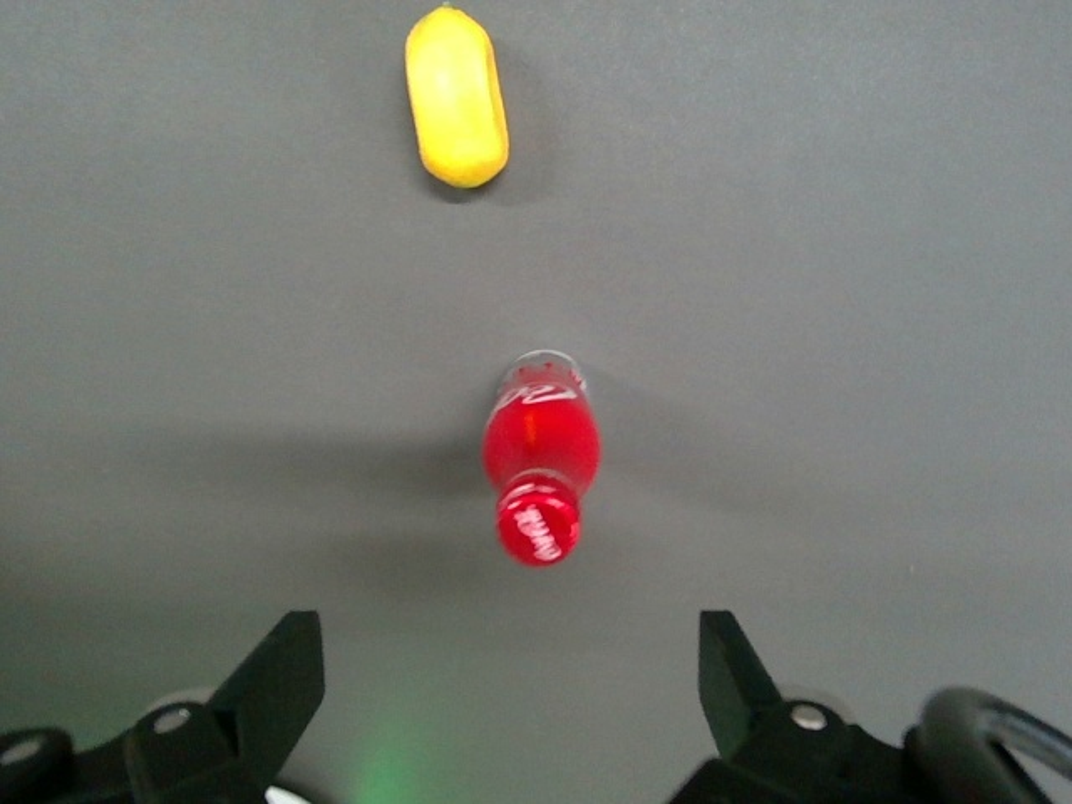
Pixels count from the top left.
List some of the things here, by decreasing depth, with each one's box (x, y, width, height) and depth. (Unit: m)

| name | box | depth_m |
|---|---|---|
| yellow plastic fruit | [405, 5, 104, 183] | 0.299 |
| red soda bottle | [482, 350, 118, 216] | 0.245 |

